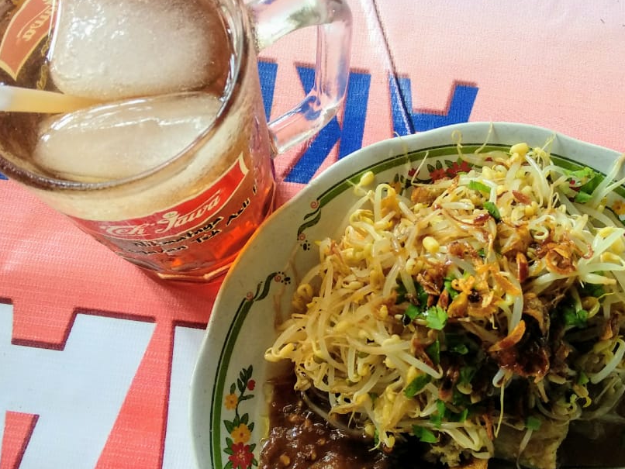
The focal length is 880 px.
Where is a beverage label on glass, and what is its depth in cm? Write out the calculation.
Position in the image: (180, 217)
Edges: (105, 239), (247, 199)
Size in the image = √((247 - 105)² + (239 - 199)²) = 148 px
Physical size ≈ 4.5 cm
Distance = focal length · physical size / size in the image = 880 · 4.5 / 148 = 26.8 cm
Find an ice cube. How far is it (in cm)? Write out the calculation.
Position in the image: (122, 136)
Edges: (34, 158), (217, 111)
Size in the image = √((217 - 34)² + (158 - 111)²) = 189 px
Physical size ≈ 5.4 cm
Distance = focal length · physical size / size in the image = 880 · 5.4 / 189 = 25.1 cm
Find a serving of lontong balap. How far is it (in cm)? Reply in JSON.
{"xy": [459, 353], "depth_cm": 27.3}
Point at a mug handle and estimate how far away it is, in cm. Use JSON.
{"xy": [328, 51], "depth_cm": 28.1}
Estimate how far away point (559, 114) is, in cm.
35.1
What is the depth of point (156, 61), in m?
0.255
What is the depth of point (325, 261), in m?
0.295
